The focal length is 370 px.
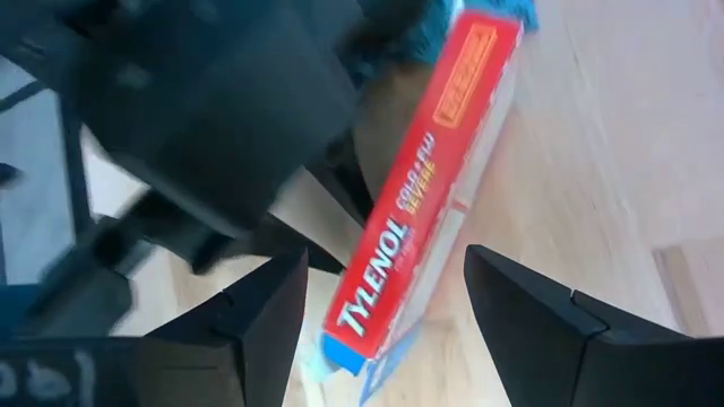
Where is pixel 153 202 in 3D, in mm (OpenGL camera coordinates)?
(-70, 0, -123)

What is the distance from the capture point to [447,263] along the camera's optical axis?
182 millimetres

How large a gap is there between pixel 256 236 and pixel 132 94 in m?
0.090

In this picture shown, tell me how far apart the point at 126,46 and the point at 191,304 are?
0.194m

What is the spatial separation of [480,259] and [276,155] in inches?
2.25

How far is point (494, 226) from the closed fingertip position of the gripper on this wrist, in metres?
0.086

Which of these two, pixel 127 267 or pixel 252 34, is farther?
pixel 127 267

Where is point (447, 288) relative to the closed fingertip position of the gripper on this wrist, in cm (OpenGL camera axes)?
(3.2, -2.3, -7.2)

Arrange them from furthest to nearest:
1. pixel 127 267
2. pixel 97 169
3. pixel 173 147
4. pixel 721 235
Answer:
pixel 97 169
pixel 721 235
pixel 127 267
pixel 173 147

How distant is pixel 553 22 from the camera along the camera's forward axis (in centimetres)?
17.2

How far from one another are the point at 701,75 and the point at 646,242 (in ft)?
0.241

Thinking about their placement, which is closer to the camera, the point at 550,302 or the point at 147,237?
the point at 550,302

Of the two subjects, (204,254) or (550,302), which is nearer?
(550,302)

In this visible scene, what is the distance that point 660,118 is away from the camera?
0.513ft

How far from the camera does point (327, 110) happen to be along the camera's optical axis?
8.3cm

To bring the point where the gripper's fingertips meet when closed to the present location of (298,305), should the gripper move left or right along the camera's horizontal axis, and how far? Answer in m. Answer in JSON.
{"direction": "left", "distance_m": 0.026}

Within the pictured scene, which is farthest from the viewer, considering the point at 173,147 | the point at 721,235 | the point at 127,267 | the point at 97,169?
the point at 97,169

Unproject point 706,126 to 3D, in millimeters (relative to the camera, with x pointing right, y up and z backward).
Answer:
(144, 32, -151)

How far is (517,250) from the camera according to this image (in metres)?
0.172

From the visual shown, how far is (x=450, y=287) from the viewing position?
0.181 m

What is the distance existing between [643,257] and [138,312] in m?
0.288

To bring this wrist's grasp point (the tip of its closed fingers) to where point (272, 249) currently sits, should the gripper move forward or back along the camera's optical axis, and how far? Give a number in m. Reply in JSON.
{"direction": "forward", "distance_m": 0.048}

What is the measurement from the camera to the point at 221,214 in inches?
3.00

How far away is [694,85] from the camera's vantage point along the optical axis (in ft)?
0.502

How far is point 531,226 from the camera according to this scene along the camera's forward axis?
17.0cm

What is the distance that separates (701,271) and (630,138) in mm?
61

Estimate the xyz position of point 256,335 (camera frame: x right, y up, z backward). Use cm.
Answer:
(-1.8, -2.3, -6.5)
